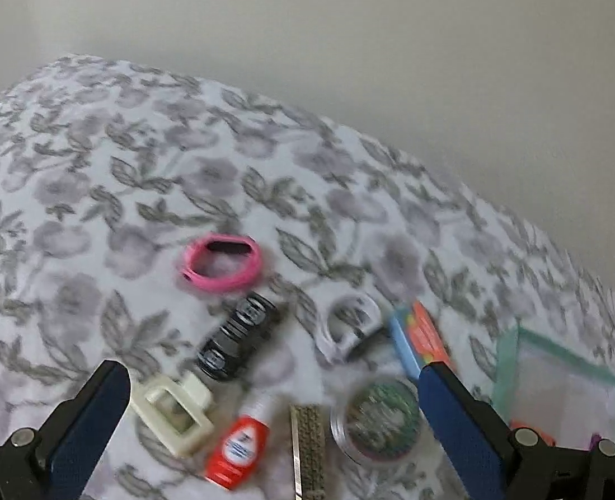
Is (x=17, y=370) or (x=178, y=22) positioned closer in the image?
(x=17, y=370)

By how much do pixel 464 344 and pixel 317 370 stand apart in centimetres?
14.8

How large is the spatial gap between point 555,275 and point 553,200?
112mm

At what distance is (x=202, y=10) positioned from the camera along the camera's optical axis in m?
0.418

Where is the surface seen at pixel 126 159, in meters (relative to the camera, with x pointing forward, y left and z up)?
(0.345, 0.203, 0.106)

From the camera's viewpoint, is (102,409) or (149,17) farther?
(149,17)

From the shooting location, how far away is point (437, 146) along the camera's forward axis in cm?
44.3

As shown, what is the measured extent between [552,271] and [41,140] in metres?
0.712

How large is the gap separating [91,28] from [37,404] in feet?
2.207

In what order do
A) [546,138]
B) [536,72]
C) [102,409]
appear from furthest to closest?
1. [546,138]
2. [536,72]
3. [102,409]

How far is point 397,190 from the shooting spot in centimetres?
40.0

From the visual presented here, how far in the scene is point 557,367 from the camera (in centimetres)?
29.8

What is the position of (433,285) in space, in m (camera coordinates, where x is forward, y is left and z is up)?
(0.327, -0.127, -0.034)

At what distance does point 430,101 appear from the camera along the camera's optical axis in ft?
1.340

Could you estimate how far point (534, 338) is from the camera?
28.7cm

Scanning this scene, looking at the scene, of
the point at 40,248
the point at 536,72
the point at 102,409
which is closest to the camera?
the point at 102,409

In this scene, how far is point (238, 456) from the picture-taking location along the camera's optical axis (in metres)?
0.188

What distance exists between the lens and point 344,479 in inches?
8.19

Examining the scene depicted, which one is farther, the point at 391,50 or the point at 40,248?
the point at 391,50

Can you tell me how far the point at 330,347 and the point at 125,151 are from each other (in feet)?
1.035

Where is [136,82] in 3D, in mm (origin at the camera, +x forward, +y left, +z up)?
(448, 261, 269)

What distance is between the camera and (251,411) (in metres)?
0.213

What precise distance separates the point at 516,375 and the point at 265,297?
0.859 ft
